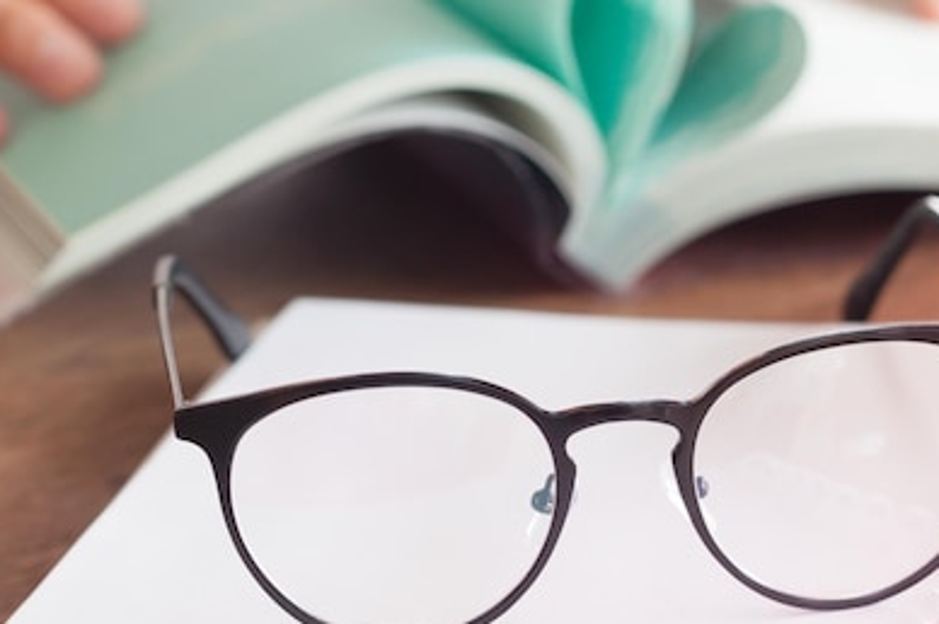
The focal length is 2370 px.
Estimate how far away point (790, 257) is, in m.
0.497
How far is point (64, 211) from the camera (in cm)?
46.1
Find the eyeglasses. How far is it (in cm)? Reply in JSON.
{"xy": [504, 465], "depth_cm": 38.6}
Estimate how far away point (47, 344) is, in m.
0.467
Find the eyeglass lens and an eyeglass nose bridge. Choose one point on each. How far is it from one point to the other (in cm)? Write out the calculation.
Eyeglass lens: pixel (395, 506), depth ≈ 38.1 cm
Eyeglass nose bridge: pixel (620, 414), depth ≈ 37.7 cm
Gap in the image plane ≈ 3.9 cm
Depth gap = 38.1 - 37.7 = 0.4 cm
Distance = √(gap in the image plane² + depth gap²) = √(3.9² + 0.4²) = 3.9 cm
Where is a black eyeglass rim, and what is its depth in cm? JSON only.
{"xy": [569, 422], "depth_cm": 37.5}
